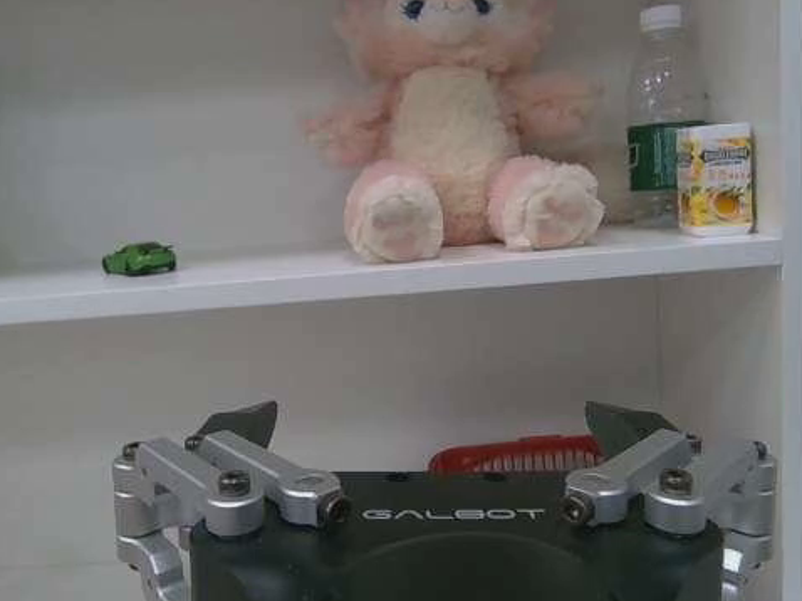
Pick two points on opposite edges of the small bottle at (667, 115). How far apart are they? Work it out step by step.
True size ≈ 5.9 cm
Opposite edges: (630, 115), (707, 115)
Size in the image = 707 - 630 = 77 px
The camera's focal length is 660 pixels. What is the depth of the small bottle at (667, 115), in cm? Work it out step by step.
Depth = focal length × true size / size in the image = 660 × 5.9 / 77 = 50.6 cm
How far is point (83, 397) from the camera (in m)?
0.72
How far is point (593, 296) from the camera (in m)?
0.69
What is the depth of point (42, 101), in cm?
68.0
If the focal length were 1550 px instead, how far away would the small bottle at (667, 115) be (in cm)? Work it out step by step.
Depth = focal length × true size / size in the image = 1550 × 5.9 / 77 = 118.8 cm
